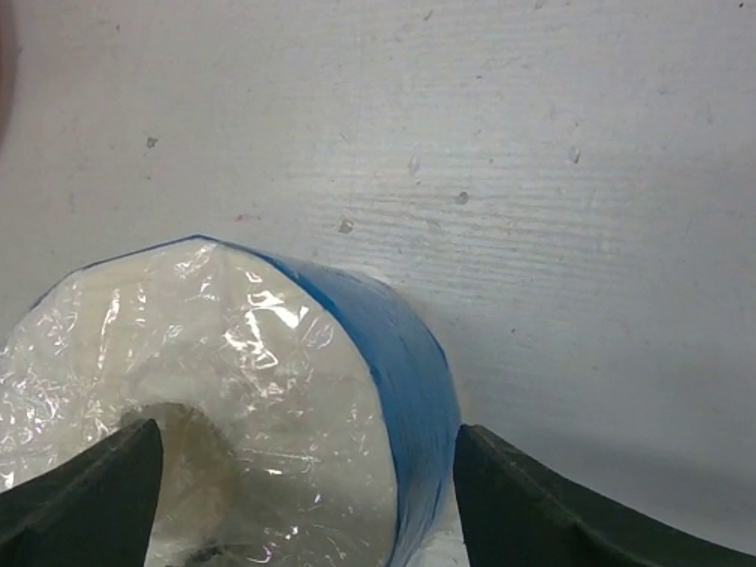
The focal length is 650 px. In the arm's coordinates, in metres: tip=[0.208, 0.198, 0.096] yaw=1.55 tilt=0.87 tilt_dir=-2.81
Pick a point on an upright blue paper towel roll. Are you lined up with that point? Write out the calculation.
Upright blue paper towel roll: pixel (267, 350)
Going straight down, the gripper lands at: (305, 434)
Error right in the image ≈ -0.004 m
Error up in the image ≈ 0.019 m
Image right, in the arm's axes = (cos(yaw), sin(yaw)) = (cos(1.55), sin(1.55)) = (0.021, 1.000)
Image up, in the arm's axes = (-sin(yaw), cos(yaw)) = (-1.000, 0.021)
Move = error right * image right + error up * image up = -0.004 * (0.021, 1.000) + 0.019 * (-1.000, 0.021) = (-0.019, -0.004) m
New position = tip + move = (0.208, 0.198) + (-0.019, -0.004) = (0.189, 0.194) m
Distance to move = sqrt((-0.019)^2 + (-0.004)^2) = 0.019 m
Lined up (within 0.02 m)? 0.019 < 0.02, so yes
